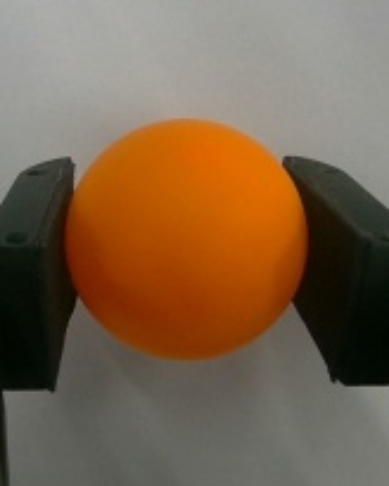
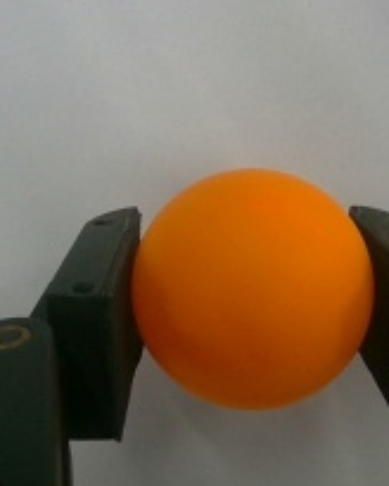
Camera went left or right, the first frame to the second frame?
left
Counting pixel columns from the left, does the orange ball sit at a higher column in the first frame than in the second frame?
no
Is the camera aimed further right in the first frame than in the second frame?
yes
